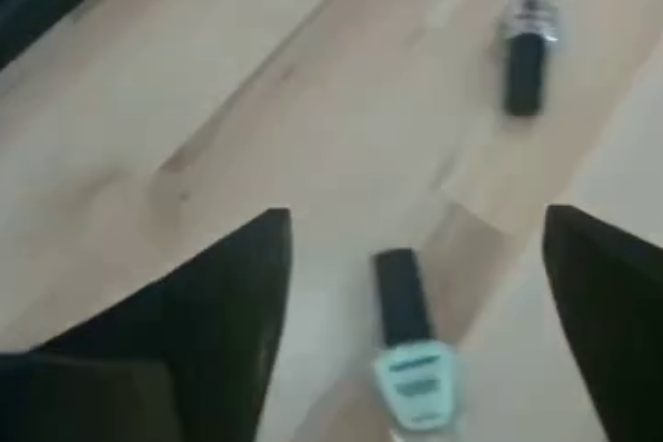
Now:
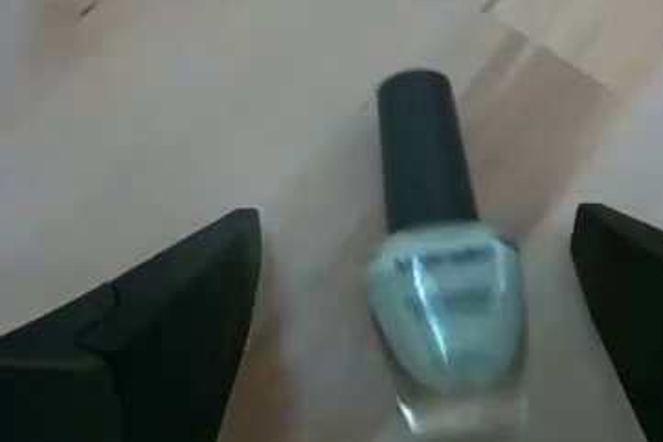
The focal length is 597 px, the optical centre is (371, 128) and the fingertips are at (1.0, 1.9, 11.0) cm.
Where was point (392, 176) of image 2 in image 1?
[384, 314]
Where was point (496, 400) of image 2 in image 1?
[445, 433]
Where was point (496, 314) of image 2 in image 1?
[443, 390]
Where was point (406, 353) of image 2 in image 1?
[399, 417]
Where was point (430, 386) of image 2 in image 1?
[410, 429]
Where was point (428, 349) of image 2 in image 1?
[407, 411]
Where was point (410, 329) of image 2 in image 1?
[397, 400]
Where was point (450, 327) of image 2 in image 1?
[420, 402]
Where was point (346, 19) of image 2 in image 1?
[348, 196]
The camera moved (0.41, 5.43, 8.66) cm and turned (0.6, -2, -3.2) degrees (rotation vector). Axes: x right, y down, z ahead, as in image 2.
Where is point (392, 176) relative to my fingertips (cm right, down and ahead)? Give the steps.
Same point in image 1: (384, 314)
Lens distortion: small
With the camera's turn undone = (384, 314) rotated by (-0.6, 2, 3.2) degrees = (394, 322)
Shift in y = 322 − 176 = 146 px
Pixels from centre = 322 − 128 = 194 px
Depth = (focal length × move down − pixels from centre × move ahead) / shift = (597 × 5.43 − 194 × 8.66) / 146 = (3241.71 − 1680.04) / 146 = 1561.67 / 146 = 10.7 cm
Right of the camera = (x − centre x) × depth / focal length = (392 − 371) × 10.7 / 597 = 0.4 cm
Down from the camera = (y − centre y) × depth / focal length = (176 − 128) × 10.7 / 597 = 0.9 cm
From the fingertips = (right, down, depth) − fingertips = (0.4, 0.9, 10.7) − (1.0, 1.9, 11.0) = (-0.6, -1.0, -0.3) cm
Between the fingers? maybe
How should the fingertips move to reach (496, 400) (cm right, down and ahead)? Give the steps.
Same point in image 1: (445, 433)
Lens distortion: small
With the camera's turn undone = (445, 433) rotated by (-0.6, 2, 3.2) degrees = (449, 447)
Shift in x = 449 − 496 = -47 px
Pixels from centre = 449 − 371 = 78 px
Depth = (focal length × move right − pixels from centre × move ahead) / shift = (597 × 0.41 − 78 × 8.66) / (-47) = (244.77 − 675.48) / (-47) = -430.71 / (-47) = 9.2 cm
Right of the camera = (x − centre x) × depth / focal length = (496 − 371) × 9.2 / 597 = 1.9 cm
Down from the camera = (y − centre y) × depth / focal length = (400 − 128) × 9.2 / 597 = 4.2 cm
From the fingertips = (right, down, depth) − fingertips = (1.9, 4.2, 9.2) − (1.0, 1.9, 11.0) = (0.9, 2.3, -1.8) cm
Between the fingers? maybe
